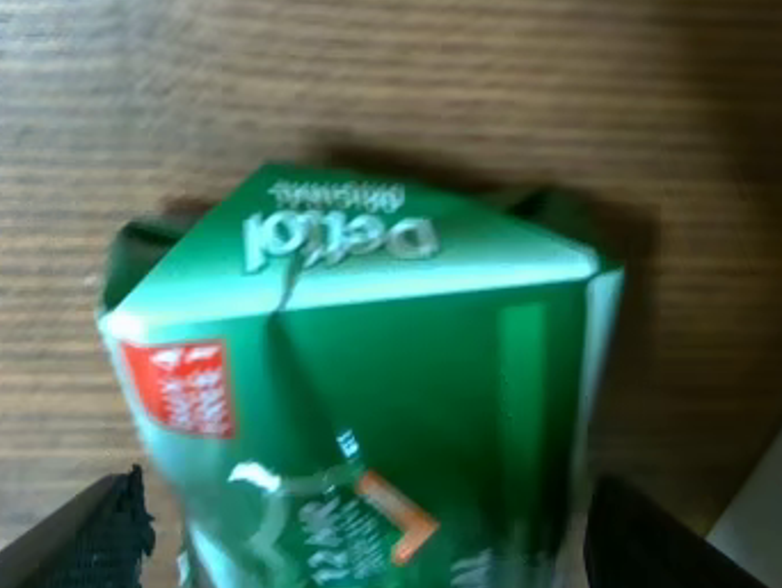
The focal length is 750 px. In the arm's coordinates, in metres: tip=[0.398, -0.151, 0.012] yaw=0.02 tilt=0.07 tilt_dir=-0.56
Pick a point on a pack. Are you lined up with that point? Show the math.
Pack: at (369, 385)
Going straight down, the gripper lands at: (362, 511)
Error right in the image ≈ 0.000 m
Error up in the image ≈ 0.024 m
Image right, in the arm's axes = (cos(yaw), sin(yaw)) = (cos(0.02), sin(0.02)) = (1.000, 0.020)
Image up, in the arm's axes = (-sin(yaw), cos(yaw)) = (-0.020, 1.000)
Move = error right * image right + error up * image up = 0.000 * (1.000, 0.020) + 0.024 * (-0.020, 1.000) = (0.000, 0.024) m
New position = tip + move = (0.398, -0.151) + (0.000, 0.024) = (0.398, -0.127) m
Distance to move = sqrt(0.000^2 + 0.024^2) = 0.024 m
Lined up (within 0.02 m)? 0.024 >= 0.02, so no
